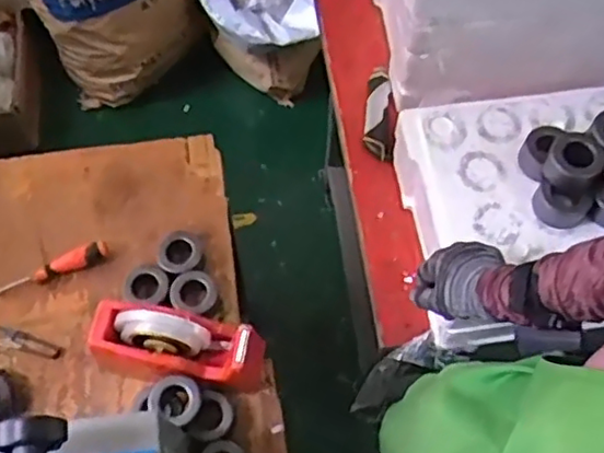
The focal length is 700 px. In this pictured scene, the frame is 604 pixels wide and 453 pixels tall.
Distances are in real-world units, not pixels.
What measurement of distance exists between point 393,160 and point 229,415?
15.74 inches

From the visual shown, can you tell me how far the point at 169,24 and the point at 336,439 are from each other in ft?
3.301

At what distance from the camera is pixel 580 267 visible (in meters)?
0.578

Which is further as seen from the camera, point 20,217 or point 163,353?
point 20,217

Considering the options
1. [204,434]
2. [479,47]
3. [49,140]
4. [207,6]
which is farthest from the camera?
[49,140]

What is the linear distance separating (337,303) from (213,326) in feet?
2.529

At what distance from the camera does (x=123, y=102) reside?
1.769m

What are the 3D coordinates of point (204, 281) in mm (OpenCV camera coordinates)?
(-128, 72, 914)

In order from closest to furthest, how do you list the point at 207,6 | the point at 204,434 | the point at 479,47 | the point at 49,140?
the point at 204,434 < the point at 479,47 < the point at 207,6 < the point at 49,140

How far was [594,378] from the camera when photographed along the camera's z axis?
0.340 m

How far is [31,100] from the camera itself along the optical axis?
1.637 meters

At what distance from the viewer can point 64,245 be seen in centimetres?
94.0

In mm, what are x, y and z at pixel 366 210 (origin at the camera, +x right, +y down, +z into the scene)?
(87, -22, 953)

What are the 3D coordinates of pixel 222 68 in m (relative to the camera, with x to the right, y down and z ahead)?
(-0.201, -0.401, 1.776)

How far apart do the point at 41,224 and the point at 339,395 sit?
2.530ft

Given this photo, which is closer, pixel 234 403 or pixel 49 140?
pixel 234 403

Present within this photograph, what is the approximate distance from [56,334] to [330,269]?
2.739ft

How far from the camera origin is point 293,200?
1.698m

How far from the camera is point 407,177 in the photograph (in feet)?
3.076

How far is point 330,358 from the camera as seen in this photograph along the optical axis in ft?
4.941

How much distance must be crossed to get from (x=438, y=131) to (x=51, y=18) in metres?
1.062

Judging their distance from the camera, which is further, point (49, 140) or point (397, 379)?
point (49, 140)

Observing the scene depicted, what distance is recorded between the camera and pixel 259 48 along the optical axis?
5.230ft
